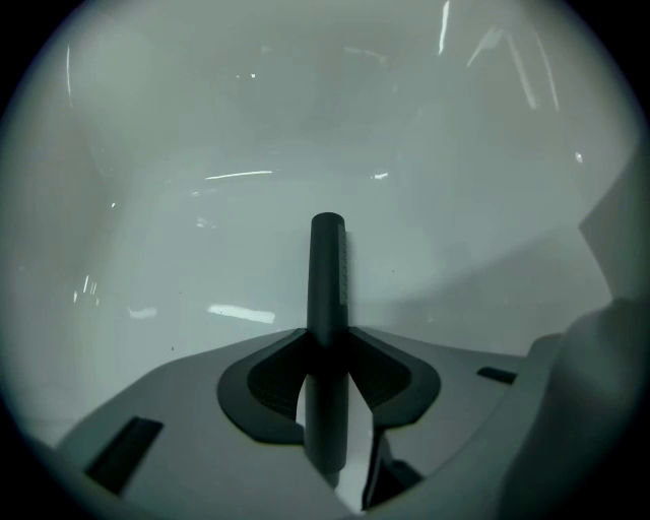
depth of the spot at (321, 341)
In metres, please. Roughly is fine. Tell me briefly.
About 0.10 m.
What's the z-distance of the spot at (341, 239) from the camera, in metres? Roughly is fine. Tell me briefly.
It's roughly 0.11 m from the lens.
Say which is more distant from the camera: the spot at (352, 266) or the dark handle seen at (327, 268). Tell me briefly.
The spot at (352, 266) sits farther back.
